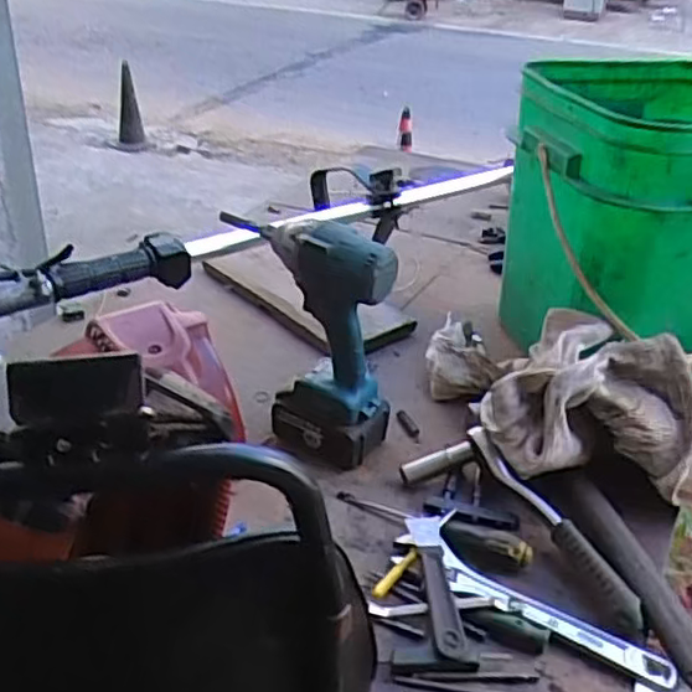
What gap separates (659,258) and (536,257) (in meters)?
0.155

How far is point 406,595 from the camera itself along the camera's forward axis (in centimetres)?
66.2

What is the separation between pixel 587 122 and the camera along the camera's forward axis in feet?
2.575

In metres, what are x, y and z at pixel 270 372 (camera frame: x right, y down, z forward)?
(-0.092, 0.032, 0.941)

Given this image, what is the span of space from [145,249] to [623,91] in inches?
25.37

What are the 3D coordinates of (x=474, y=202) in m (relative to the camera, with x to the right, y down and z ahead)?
(0.237, -0.264, 1.415)

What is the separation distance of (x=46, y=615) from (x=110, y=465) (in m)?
0.100

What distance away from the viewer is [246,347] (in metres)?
0.997

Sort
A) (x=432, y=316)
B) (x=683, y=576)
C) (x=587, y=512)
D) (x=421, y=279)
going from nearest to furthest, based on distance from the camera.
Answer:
(x=587, y=512)
(x=432, y=316)
(x=421, y=279)
(x=683, y=576)

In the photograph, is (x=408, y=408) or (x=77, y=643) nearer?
(x=77, y=643)

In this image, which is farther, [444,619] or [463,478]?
[463,478]

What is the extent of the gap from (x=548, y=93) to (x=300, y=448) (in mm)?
484

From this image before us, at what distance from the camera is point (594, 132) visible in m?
0.772

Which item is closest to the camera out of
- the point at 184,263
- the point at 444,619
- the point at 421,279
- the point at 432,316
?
the point at 444,619

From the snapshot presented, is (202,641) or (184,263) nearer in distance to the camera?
(202,641)

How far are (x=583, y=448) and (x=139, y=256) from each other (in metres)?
0.549

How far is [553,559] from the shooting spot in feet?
2.301

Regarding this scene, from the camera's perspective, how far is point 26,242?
1.520 metres

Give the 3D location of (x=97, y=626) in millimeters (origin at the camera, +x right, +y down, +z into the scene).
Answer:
(-111, 126, 348)

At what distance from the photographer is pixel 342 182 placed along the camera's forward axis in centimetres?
144.5

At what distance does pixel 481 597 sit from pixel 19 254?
1200mm

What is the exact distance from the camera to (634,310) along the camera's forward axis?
849mm

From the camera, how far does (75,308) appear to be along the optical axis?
1.077 m
